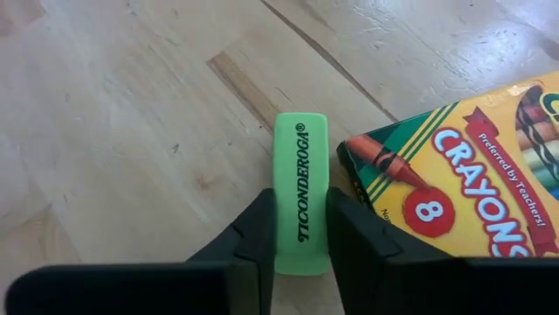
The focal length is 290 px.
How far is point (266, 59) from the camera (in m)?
0.132
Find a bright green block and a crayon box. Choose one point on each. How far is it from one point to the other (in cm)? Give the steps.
Bright green block: at (301, 174), depth ≈ 10.4 cm
Crayon box: at (478, 147), depth ≈ 10.6 cm
Gap across the image ≈ 6.7 cm
Depth gap = 10.6 − 10.4 = 0.2 cm
Distance = √(gap across the image² + depth gap²) = √(6.7² + 0.2²) = 6.7 cm
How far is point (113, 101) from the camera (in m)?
0.128
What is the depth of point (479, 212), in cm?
9.8
